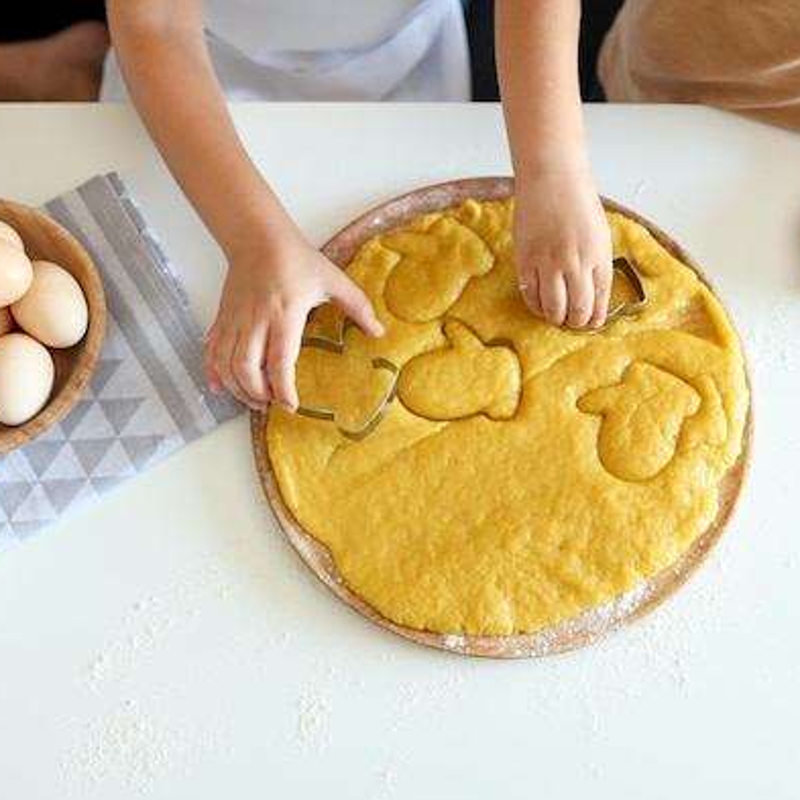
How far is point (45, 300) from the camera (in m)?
0.796
